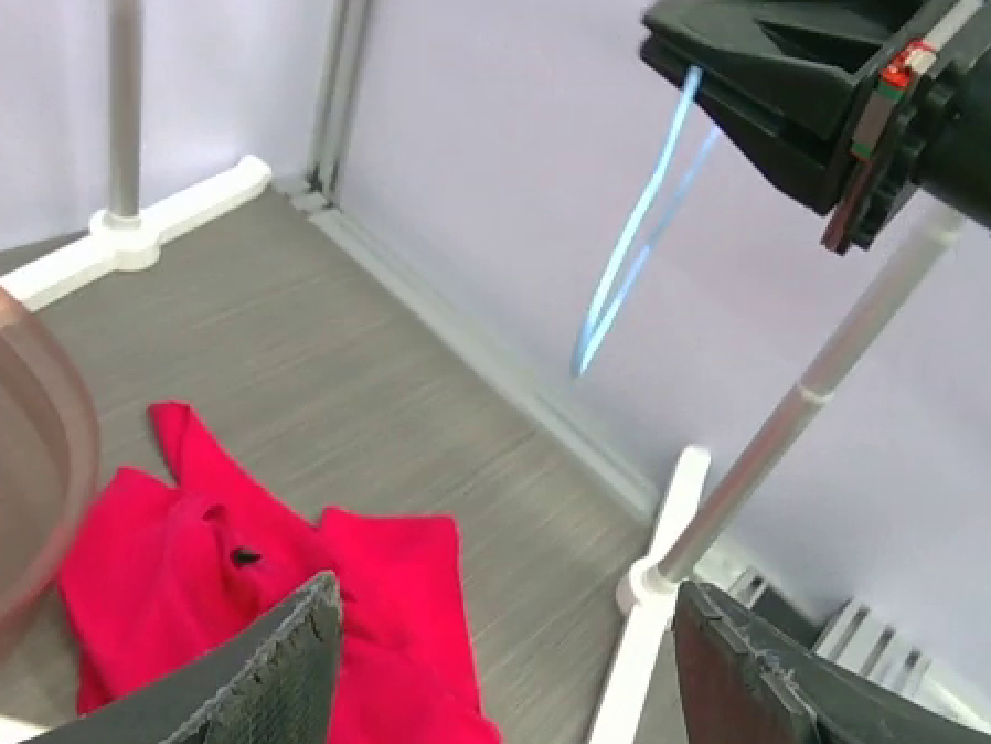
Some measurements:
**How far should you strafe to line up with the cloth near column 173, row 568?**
8.5 inches left.

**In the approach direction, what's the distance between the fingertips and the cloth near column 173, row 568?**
~8.8 inches.

